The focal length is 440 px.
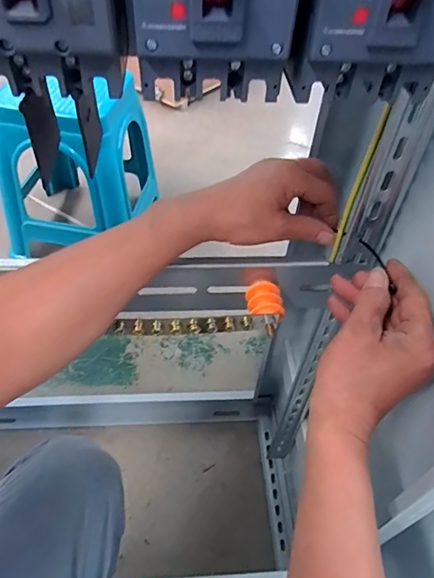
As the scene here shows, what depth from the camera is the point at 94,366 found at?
103.9 cm

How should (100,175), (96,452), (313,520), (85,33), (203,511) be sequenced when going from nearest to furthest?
(85,33) → (313,520) → (96,452) → (203,511) → (100,175)

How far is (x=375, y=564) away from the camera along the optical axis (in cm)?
26.8

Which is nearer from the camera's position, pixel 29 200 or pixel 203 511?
pixel 203 511

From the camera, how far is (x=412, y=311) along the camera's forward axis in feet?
1.076

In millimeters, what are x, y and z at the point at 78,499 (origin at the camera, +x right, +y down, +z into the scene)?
(-143, 218, 451)

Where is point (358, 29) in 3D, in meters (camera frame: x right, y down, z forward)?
(0.067, -0.123, 0.207)

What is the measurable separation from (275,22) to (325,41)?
0.027 metres

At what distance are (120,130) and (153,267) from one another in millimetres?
777

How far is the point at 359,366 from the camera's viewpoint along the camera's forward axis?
310 millimetres

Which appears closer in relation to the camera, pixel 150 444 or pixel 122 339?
pixel 150 444

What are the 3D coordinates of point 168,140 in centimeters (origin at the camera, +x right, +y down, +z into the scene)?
(-21.2, -64.7, 189.9)

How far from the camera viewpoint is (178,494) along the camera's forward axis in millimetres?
866

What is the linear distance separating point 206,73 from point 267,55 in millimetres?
35

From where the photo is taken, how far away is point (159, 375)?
102.8 centimetres

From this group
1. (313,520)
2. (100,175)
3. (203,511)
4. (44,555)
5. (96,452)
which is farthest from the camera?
(100,175)

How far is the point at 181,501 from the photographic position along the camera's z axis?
86.2 cm

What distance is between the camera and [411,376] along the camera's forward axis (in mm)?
313

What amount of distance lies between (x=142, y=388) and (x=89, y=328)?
0.680 m

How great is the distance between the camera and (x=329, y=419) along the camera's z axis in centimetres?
31.1

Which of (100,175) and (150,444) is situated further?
(100,175)

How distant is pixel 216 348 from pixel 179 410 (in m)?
0.197

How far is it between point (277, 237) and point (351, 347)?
0.419 feet
